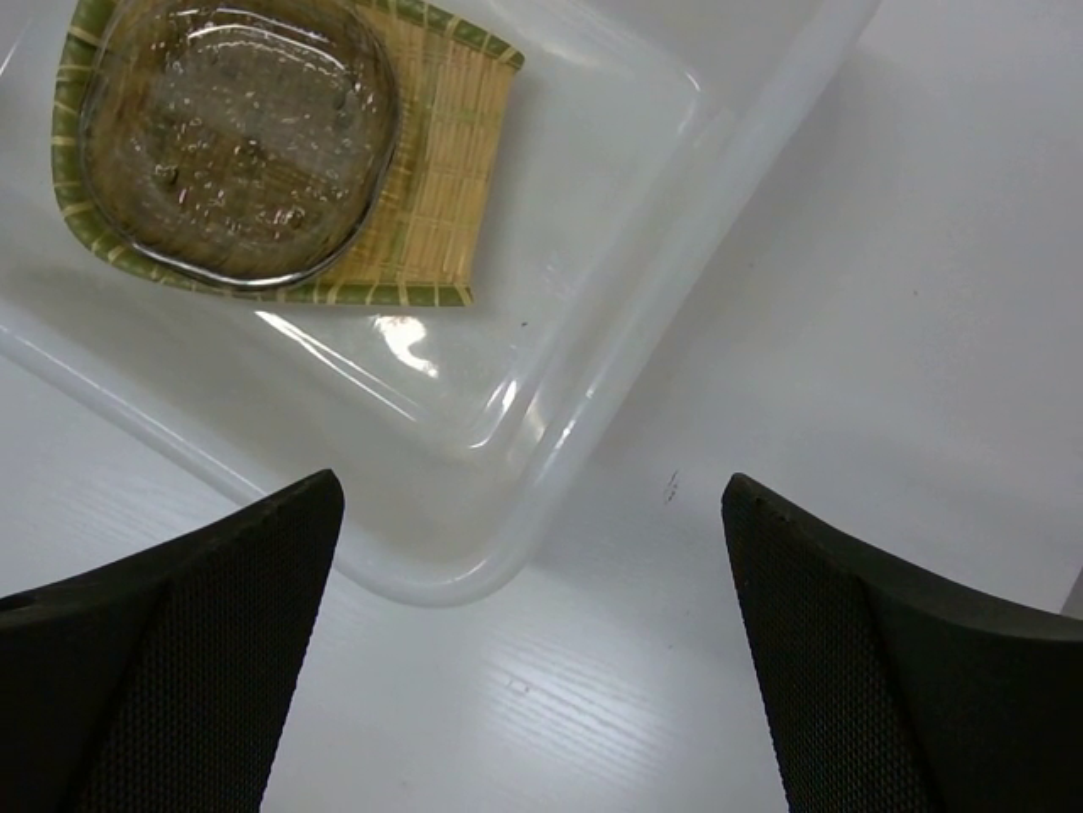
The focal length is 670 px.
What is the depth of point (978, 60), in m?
0.355
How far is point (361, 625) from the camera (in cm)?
36.5
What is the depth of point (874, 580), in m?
0.085
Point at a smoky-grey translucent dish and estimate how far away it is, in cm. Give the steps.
Position in the image: (239, 122)
Opposite edges: (78, 145), (395, 145)
Size in the image = 395 - 78 = 317 px
Actual size: about 14.9 cm
Distance from the camera = focal length * actual size / size in the image = 670 * 14.9 / 317 = 31.5 cm
